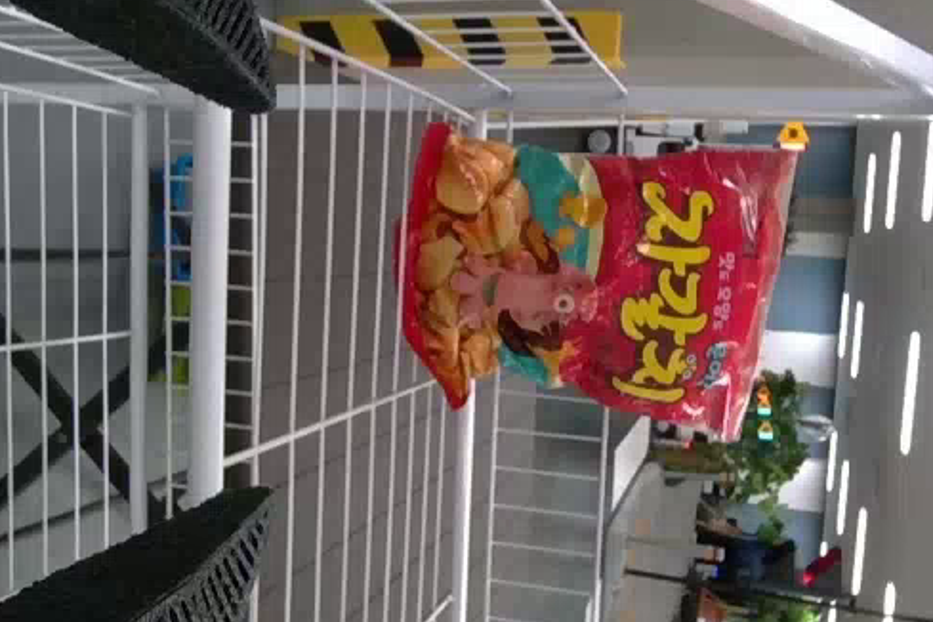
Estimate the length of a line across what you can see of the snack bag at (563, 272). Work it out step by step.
True size ≈ 20.7 cm
Edge pixels: (404, 256), (767, 294)
Apparent size = sqrt((767 - 404)^2 + (294 - 256)^2) = 365 px
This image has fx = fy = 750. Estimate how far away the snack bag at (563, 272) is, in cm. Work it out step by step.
Depth = focal length * true size / apparent size = 750 * 20.7 / 365 = 42.5 cm
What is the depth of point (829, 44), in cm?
29.9
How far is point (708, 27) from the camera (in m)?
1.44
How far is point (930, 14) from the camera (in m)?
1.33
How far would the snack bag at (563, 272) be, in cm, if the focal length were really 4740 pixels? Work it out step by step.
Depth = focal length * true size / apparent size = 4740 * 20.7 / 365 = 268.8 cm
